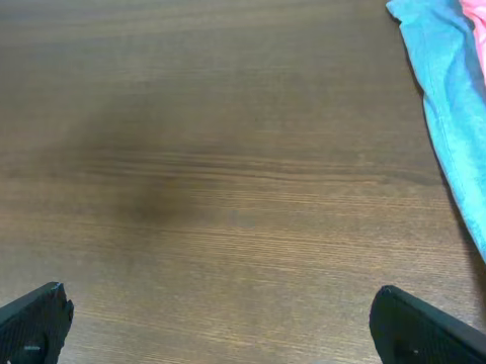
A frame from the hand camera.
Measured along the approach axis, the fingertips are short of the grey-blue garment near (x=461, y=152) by 10 in.
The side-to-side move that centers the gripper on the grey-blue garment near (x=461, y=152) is 10 in to the right.
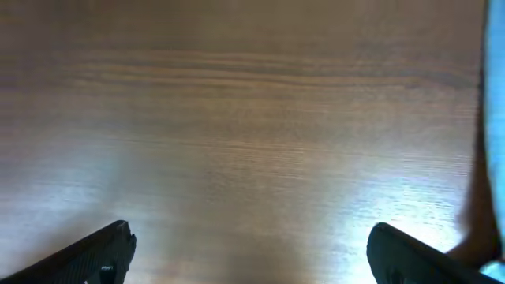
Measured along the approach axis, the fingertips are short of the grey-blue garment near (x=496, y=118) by 6 in.
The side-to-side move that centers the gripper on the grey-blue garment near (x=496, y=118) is 9 in to the right.
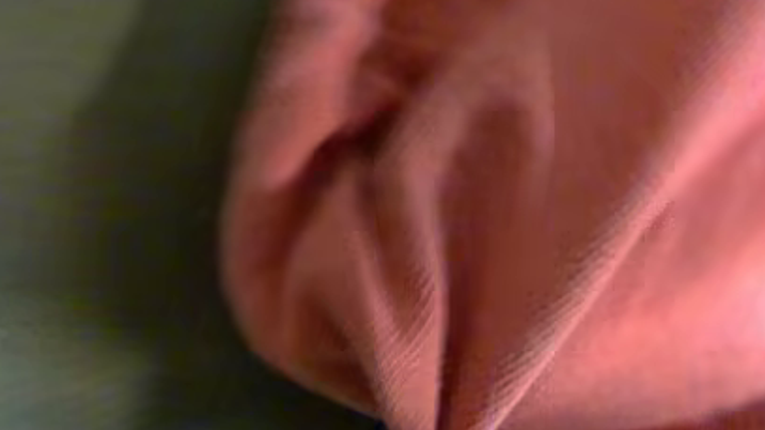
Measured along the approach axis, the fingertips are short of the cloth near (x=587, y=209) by 1 in.
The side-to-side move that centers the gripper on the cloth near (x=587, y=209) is 1 in to the right.
